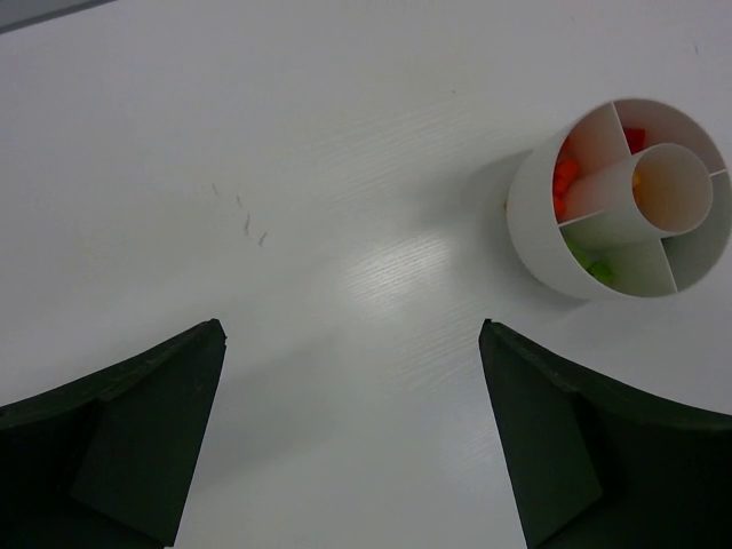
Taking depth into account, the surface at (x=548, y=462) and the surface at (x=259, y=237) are 31.2cm apart.
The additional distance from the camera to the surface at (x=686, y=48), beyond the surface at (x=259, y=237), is 7.1cm.
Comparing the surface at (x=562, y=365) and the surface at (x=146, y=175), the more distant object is the surface at (x=146, y=175).
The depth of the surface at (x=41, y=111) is 35.2cm.
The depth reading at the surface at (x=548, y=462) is 9.5cm.
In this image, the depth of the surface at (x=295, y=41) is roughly 38.5cm.
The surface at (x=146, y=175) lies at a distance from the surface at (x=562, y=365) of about 35.8cm.
